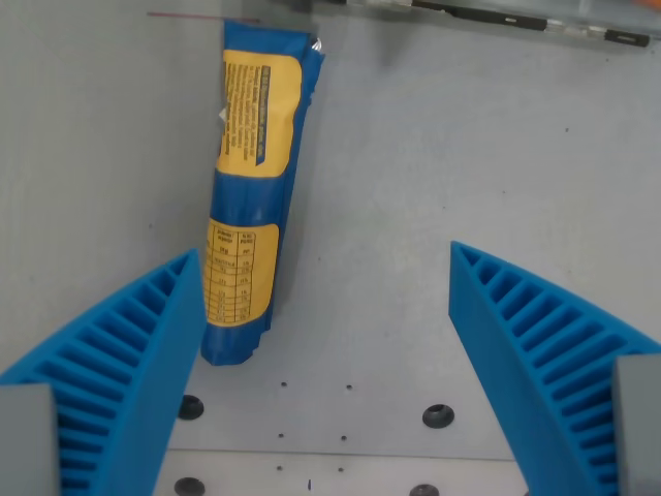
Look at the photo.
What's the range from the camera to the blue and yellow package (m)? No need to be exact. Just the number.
0.24
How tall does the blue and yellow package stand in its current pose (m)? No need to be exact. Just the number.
0.04
